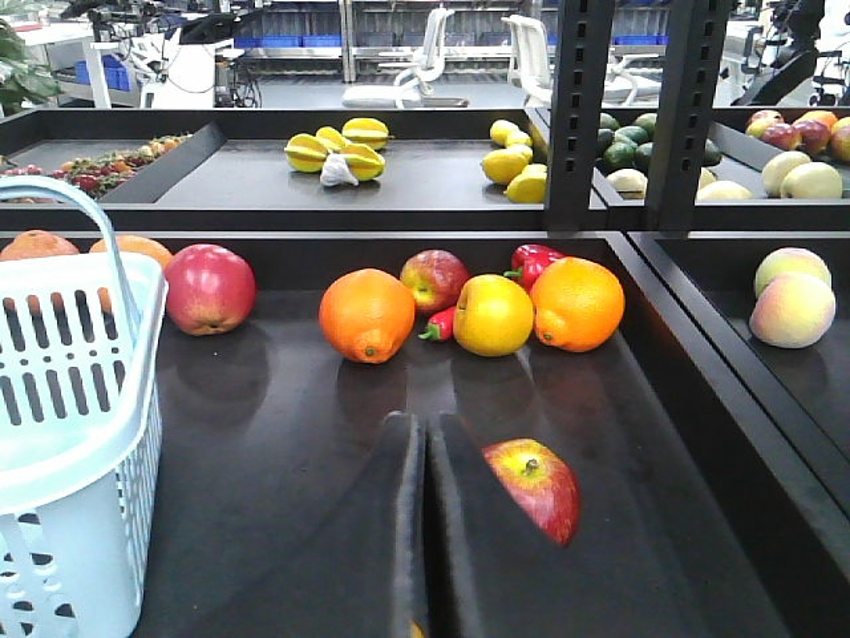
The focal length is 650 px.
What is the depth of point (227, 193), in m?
1.164
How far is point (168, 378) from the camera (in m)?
0.641
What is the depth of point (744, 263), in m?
0.797
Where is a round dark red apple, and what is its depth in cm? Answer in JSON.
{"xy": [531, 491], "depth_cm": 39.7}
